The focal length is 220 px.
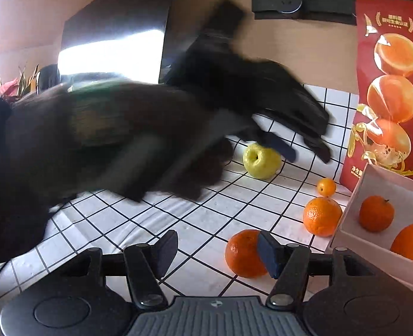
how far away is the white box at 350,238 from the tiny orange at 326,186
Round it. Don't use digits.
Nineteen centimetres
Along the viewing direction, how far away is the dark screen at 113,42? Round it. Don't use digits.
Fifty centimetres
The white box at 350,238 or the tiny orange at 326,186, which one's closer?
The white box
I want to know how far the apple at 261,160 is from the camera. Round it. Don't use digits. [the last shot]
Thirty-three centimetres
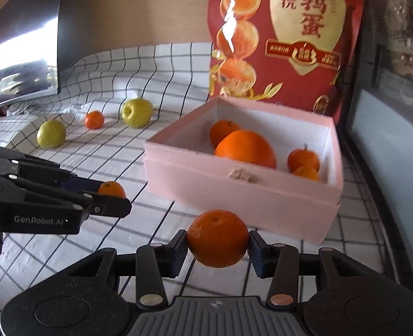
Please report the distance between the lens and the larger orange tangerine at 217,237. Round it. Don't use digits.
Eleven centimetres
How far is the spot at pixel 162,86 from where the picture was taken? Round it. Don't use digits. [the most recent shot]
Forty-six centimetres
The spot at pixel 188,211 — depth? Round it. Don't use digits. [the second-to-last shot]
Twenty-seven centimetres
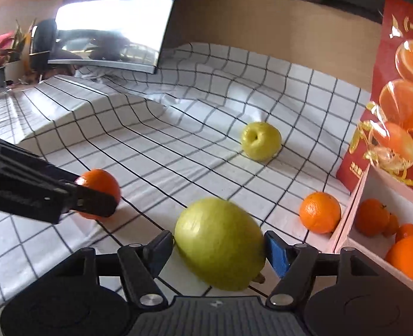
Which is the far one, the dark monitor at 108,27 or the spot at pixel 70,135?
The dark monitor at 108,27
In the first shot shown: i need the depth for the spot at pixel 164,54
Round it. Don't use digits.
Forty-one centimetres
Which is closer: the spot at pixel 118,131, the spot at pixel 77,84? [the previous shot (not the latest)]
The spot at pixel 118,131
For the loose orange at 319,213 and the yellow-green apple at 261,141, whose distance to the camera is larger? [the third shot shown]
The yellow-green apple
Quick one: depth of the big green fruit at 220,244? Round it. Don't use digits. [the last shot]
Eleven centimetres
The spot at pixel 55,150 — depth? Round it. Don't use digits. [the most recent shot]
Twenty-eight centimetres
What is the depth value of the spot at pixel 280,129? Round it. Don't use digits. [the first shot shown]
Thirty-nine centimetres
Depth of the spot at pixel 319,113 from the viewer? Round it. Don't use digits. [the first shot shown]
Seventeen centimetres
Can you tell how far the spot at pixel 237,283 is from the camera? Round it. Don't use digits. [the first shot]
Sixteen centimetres
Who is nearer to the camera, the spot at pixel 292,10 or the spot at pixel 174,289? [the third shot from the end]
The spot at pixel 174,289
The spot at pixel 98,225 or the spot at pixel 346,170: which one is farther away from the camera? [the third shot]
The spot at pixel 346,170
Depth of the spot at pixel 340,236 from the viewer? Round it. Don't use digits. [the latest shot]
Thirteen centimetres
